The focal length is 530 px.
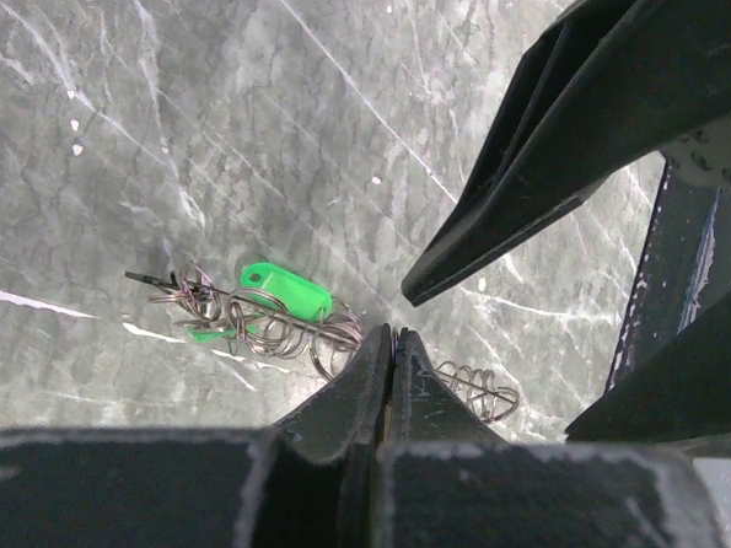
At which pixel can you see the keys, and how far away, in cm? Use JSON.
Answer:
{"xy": [284, 289], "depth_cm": 28.4}

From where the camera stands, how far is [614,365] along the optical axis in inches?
15.02

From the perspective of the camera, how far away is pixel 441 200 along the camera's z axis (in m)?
0.320

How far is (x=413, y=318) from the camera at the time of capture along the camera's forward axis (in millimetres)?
315

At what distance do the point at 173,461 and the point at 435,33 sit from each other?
0.326 metres

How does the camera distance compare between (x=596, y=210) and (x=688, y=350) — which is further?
(x=596, y=210)

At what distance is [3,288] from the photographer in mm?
239

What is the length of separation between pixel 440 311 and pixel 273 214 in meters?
0.115

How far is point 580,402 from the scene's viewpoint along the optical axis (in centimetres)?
36.9

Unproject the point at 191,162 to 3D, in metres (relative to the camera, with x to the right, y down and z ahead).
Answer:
(-0.083, -0.054, 0.266)

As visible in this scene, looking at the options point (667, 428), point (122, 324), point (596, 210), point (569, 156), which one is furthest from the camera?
point (596, 210)

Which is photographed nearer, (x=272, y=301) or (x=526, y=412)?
(x=272, y=301)

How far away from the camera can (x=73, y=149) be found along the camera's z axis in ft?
0.812

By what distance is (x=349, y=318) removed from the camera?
29.9 cm

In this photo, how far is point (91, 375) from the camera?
0.252 m

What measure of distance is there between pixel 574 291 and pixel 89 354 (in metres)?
0.295

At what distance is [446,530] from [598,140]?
79 millimetres

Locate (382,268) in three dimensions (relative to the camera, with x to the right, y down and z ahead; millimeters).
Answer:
(11, -3, 306)
